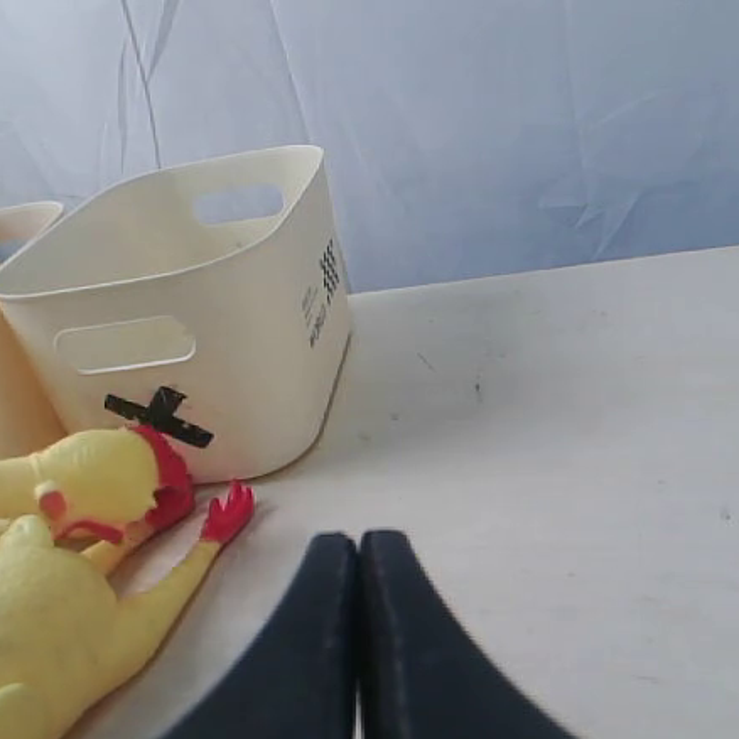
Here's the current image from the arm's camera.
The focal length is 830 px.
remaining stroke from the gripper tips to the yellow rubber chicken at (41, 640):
17.8 centimeters
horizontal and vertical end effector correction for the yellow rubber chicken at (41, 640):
left: 12.5 centimeters, down: 14.8 centimeters
